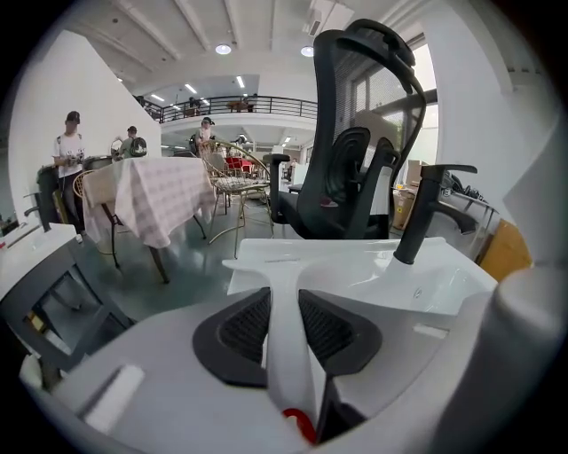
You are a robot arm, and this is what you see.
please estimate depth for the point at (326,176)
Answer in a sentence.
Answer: From the viewpoint of this photo, the point at (326,176) is 0.39 m away.
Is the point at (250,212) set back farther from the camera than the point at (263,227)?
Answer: yes
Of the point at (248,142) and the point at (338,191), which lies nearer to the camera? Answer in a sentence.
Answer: Comparing the point at (248,142) and the point at (338,191), the smaller distance from the camera belongs to the point at (338,191).
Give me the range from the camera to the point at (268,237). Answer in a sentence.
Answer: Seen from the camera, the point at (268,237) lies at a depth of 1.27 m.
